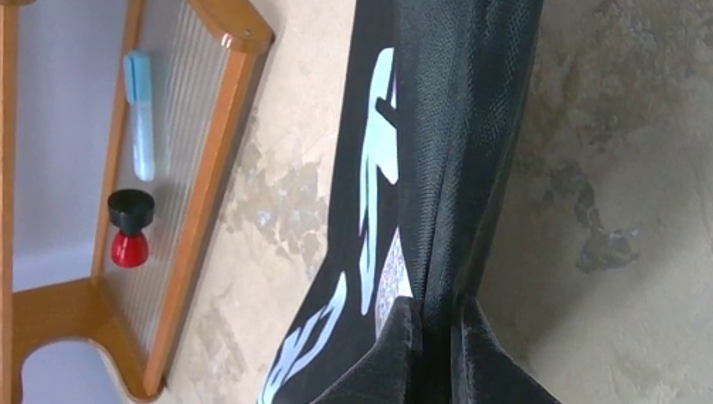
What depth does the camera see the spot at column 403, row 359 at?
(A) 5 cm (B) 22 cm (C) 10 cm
C

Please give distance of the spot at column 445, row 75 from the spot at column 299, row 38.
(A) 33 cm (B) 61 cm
A

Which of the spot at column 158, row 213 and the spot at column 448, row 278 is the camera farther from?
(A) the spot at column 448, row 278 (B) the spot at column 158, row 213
B

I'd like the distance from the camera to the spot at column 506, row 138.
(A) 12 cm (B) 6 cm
A

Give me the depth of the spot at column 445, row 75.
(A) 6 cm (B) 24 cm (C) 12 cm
C

